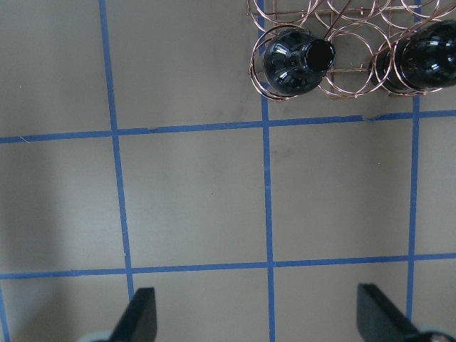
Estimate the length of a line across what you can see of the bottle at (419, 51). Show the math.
True size ≈ 6.8 cm
Opposite edges: (419, 31), (419, 90)
Apparent size = 90 − 31 = 59 px
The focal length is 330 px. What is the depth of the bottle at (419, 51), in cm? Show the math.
Depth = focal length × true size ÷ apparent size = 330 × 6.8 ÷ 59 = 38.0 cm
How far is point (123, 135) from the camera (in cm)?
53.8
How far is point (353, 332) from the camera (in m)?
0.584
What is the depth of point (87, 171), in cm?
54.9
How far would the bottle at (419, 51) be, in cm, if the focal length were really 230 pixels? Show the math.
Depth = focal length × true size ÷ apparent size = 230 × 6.8 ÷ 59 = 26.5 cm
